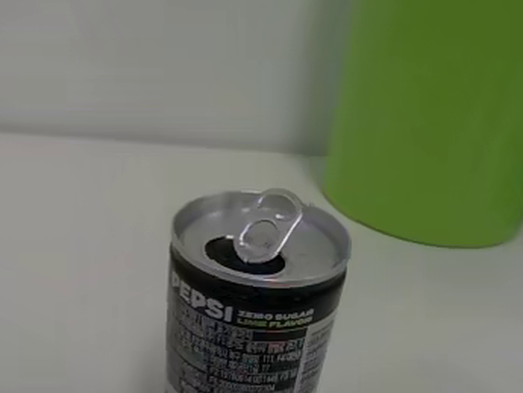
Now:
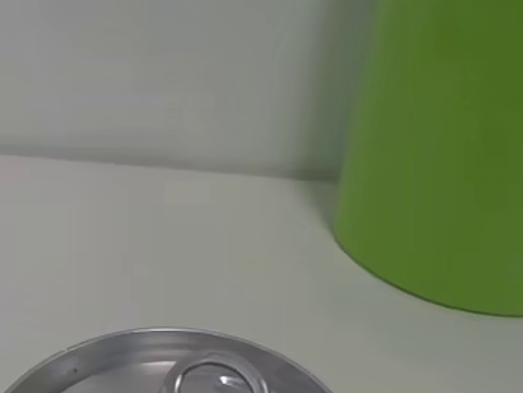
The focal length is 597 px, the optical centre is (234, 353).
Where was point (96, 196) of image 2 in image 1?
[134, 170]
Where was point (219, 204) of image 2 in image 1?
[231, 173]
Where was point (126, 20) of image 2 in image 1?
[154, 29]
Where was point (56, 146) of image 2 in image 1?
[97, 132]
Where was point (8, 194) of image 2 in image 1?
[65, 170]
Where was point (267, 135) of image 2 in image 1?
[267, 119]
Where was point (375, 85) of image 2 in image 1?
[351, 74]
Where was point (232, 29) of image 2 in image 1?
[238, 34]
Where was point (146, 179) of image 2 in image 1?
[171, 157]
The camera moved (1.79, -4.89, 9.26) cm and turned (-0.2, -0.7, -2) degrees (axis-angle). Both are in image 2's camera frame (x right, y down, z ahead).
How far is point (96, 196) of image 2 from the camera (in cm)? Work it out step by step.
Same point in image 1: (134, 170)
Lens distortion: small
Without the rotation = (134, 170) rotated by (0.2, 0.7, 2) degrees = (148, 165)
Shift in x = 148 − 96 = 52 px
Pixels from centre = 148 − 234 = -86 px
Depth = (focal length × move right − pixels from centre × move ahead) ÷ shift = (597 × 1.79 − (-86) × 9.26) ÷ 52 = (1068.63 − (-796.36)) ÷ 52 = 1864.99 ÷ 52 = 35.9 cm
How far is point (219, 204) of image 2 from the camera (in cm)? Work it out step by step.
Same point in image 1: (231, 173)
Lens distortion: small
Without the rotation = (231, 173) rotated by (0.2, 0.7, 2) degrees = (245, 171)
Shift in y = 171 − 204 = -33 px
Pixels from centre = 171 − 353 = -182 px
Depth = (focal length × move down − pixels from centre × move ahead) ÷ shift = (597 × (-4.89) − (-182) × 9.26) ÷ (-33) = (-2919.33 − (-1685.32)) ÷ (-33) = -1234.01 ÷ (-33) = 37.4 cm
